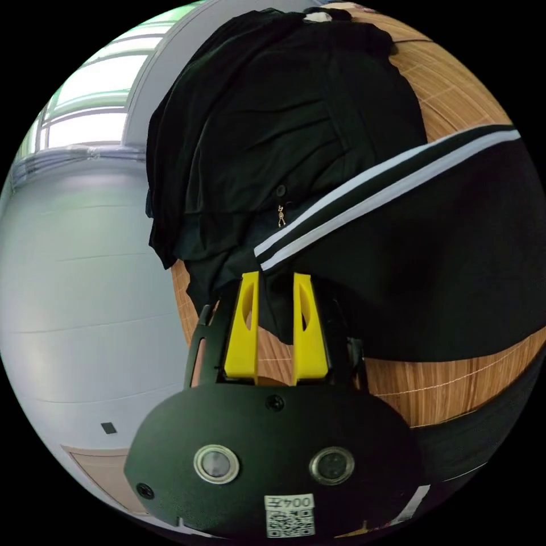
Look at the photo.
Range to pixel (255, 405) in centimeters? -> 4.5 centimeters
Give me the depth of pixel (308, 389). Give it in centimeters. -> 5.0 centimeters
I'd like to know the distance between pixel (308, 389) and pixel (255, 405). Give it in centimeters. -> 2.0 centimeters
